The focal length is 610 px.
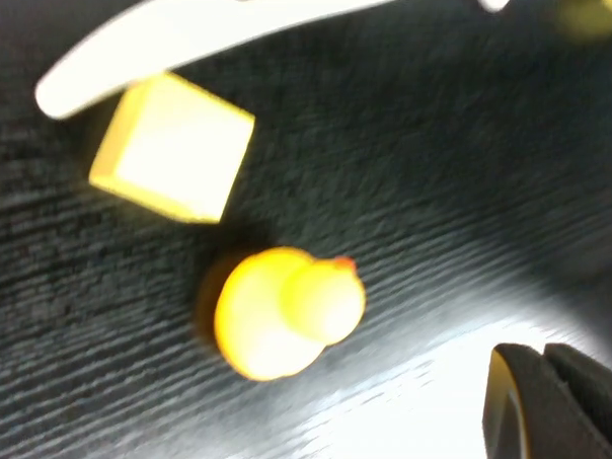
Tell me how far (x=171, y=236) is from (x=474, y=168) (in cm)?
15.5

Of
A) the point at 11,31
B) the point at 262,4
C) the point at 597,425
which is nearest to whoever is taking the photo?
the point at 597,425

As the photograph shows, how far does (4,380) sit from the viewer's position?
0.621 feet

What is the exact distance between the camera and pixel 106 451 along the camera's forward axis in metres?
0.20

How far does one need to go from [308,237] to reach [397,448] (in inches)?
4.01

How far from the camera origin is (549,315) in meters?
0.32

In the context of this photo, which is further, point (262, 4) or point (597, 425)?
point (262, 4)

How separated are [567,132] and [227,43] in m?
0.20

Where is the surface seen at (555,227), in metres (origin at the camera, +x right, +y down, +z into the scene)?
(0.132, -0.001, 0.326)

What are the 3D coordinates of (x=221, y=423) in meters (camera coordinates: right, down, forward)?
(-0.031, 0.072, 0.226)

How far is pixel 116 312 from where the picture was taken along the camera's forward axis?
0.21 m

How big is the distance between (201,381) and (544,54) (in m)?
0.24

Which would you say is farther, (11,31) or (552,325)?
(552,325)

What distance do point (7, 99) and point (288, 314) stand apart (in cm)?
11.2

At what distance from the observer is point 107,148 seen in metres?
0.19

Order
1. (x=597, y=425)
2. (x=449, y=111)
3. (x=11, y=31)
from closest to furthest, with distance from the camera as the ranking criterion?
(x=597, y=425), (x=11, y=31), (x=449, y=111)

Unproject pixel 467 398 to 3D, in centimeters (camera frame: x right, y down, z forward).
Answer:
(7.6, 8.0, 28.9)

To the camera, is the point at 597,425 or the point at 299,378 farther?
the point at 299,378

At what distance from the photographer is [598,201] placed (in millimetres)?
346

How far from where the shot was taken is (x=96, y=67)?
202mm

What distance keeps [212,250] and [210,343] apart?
1.35 inches

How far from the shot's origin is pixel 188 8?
219 mm

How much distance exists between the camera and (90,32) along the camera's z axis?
0.673 feet
